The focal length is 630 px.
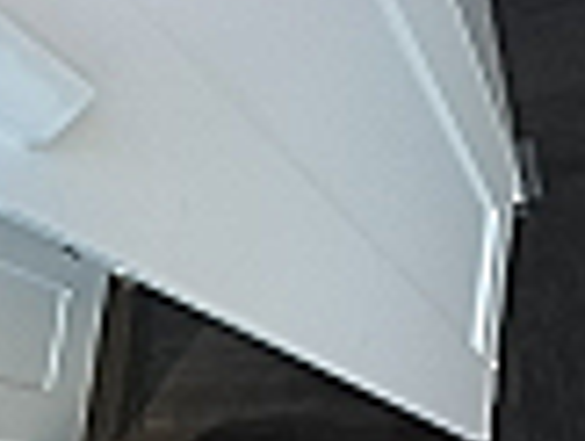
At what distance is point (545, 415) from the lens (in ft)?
2.856

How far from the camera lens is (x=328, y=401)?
1009mm

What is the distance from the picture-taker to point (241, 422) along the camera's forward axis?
1.058 m

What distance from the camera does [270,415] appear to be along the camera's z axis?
1042 mm

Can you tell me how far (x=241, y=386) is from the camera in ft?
3.558

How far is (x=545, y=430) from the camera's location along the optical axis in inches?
34.05
